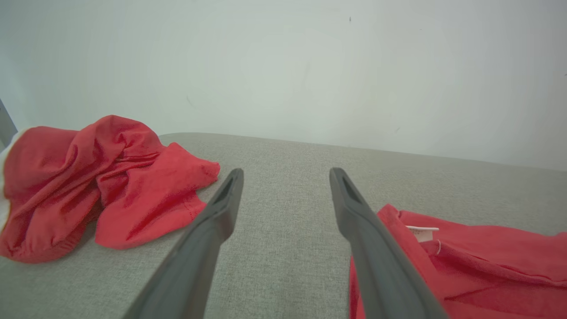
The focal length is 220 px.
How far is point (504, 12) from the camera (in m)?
0.446
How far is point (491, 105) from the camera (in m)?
0.538
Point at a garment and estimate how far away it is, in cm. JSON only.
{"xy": [464, 266], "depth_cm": 18.8}
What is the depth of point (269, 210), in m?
0.263
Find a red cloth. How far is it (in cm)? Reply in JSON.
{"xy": [110, 186], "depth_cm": 22.3}
